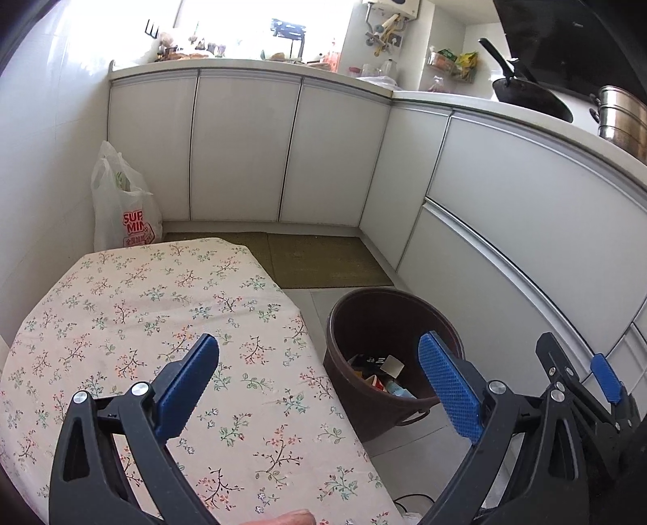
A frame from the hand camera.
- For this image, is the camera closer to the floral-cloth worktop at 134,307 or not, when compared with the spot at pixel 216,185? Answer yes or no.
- Yes.
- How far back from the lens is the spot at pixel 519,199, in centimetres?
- 42.6 centimetres.
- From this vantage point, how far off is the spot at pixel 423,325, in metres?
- 0.483 metres.
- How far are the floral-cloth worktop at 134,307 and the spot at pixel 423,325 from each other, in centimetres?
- 56.9 centimetres.
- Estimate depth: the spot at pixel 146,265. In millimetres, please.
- 443 millimetres.
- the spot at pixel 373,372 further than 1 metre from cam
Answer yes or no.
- No.
